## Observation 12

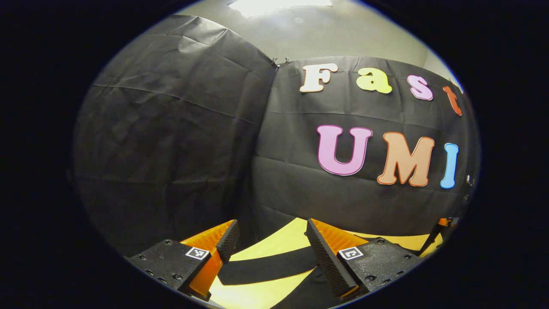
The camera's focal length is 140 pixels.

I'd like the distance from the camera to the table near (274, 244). 0.425 m
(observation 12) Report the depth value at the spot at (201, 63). 0.447 m
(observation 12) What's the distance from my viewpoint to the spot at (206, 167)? 0.580 m
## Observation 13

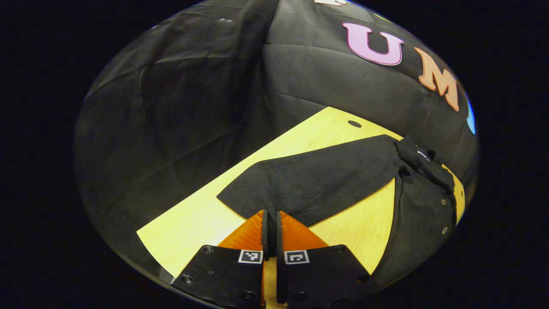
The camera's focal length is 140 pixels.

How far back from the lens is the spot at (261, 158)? 0.202 m
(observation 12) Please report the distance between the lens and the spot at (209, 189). 0.591 m
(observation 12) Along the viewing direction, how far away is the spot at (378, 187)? 0.522 m
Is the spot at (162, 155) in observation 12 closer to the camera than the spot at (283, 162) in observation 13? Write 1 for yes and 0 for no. 0
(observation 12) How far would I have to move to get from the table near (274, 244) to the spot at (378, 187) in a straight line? 0.575 m
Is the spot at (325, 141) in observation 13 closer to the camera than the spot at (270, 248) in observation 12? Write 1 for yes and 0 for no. 1
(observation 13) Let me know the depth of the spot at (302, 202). 0.142 m
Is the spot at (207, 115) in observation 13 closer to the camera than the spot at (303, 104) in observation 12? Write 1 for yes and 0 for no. 1
